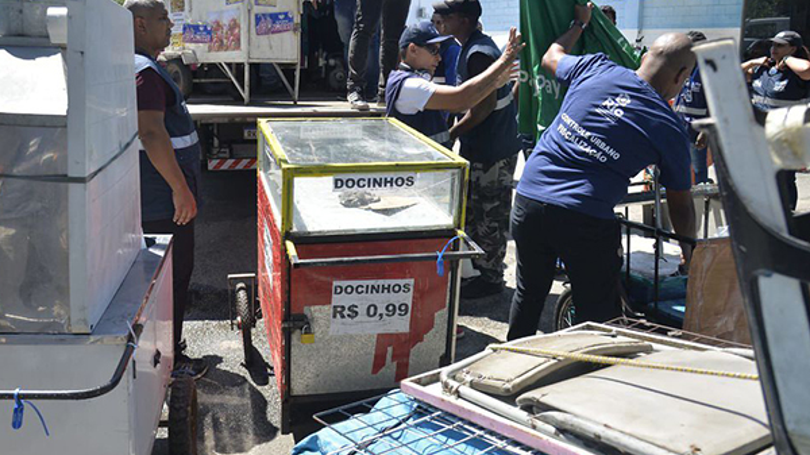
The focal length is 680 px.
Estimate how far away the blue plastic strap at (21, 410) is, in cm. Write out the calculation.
Edge pixels: (19, 389), (19, 429)
Actual span ≈ 11.7 cm
Span in the image = 429 − 389 = 40 px
Distance = focal length × actual span / span in the image = 680 × 11.7 / 40 = 198.9 cm
